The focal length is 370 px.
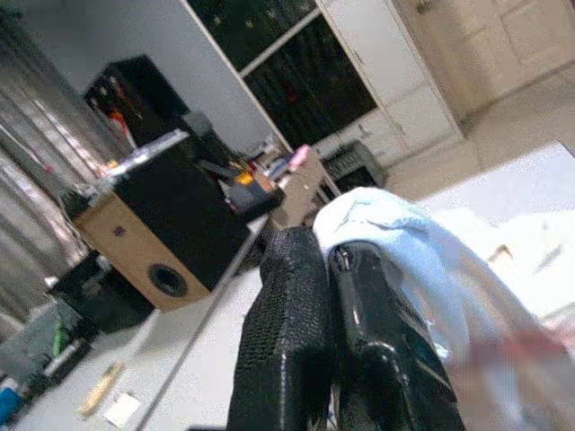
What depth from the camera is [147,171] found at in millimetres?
883

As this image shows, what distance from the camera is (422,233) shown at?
0.313 feet

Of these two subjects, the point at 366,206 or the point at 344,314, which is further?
the point at 366,206

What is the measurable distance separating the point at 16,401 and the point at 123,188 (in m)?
0.813

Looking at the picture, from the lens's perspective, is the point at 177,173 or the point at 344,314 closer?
the point at 344,314

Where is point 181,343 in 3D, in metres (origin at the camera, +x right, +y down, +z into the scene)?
(-0.235, 0.281, 0.794)

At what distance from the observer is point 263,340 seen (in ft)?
0.198

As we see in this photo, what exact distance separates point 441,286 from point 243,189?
1.108m

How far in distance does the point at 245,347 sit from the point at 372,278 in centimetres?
2.6

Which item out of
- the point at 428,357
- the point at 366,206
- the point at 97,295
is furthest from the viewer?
the point at 97,295

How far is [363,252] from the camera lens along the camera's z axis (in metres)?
0.077

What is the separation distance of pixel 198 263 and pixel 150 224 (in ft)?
0.485

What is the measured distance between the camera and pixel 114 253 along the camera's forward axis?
92.5 centimetres

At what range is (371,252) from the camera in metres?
0.077

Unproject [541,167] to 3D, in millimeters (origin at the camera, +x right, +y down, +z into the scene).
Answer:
(362, -68, 516)

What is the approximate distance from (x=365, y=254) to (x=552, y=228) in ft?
1.297

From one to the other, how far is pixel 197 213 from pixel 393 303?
0.915 metres

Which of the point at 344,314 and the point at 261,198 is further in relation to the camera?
the point at 261,198

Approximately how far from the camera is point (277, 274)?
0.072 metres

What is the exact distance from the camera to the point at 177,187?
926 mm

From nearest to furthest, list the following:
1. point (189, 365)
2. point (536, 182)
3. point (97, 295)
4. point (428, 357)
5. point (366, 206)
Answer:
point (428, 357) < point (366, 206) < point (536, 182) < point (189, 365) < point (97, 295)

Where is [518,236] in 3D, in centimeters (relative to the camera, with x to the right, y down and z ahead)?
(23.2, 2.2, 36.4)

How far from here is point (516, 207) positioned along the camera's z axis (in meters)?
0.483
